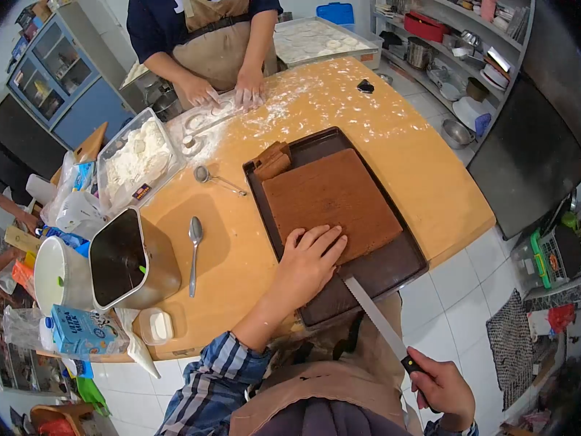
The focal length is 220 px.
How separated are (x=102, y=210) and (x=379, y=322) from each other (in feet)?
2.377

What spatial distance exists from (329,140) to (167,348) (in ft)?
1.945

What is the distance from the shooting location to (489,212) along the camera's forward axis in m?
0.356

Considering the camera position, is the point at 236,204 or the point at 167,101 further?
the point at 167,101

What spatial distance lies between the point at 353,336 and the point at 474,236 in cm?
37.5

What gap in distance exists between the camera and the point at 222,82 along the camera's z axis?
596mm

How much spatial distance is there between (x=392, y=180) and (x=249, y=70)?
0.498 metres

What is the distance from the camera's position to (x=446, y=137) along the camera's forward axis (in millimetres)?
1172

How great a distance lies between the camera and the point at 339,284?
37.1 cm

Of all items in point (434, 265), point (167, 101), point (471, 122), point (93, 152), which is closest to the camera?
point (434, 265)

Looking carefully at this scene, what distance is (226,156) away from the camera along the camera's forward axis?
0.526m

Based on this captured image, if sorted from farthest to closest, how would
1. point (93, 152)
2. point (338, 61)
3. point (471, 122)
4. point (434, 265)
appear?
point (471, 122)
point (93, 152)
point (338, 61)
point (434, 265)

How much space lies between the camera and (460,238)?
358 mm

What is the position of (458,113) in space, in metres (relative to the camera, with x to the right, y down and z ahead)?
(1.242, -0.768, 1.157)

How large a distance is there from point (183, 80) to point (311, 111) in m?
0.400

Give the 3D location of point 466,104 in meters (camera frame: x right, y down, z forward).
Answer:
(1.386, -0.884, 1.154)

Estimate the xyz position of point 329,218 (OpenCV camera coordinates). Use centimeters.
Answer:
(6.4, 0.1, 36.7)

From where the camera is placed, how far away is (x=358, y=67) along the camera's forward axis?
606mm

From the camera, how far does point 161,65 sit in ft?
1.630

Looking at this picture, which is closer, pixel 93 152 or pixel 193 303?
pixel 193 303

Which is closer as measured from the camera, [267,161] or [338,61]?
[267,161]

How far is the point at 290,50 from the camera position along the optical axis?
735 mm

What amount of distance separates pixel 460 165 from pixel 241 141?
556 mm
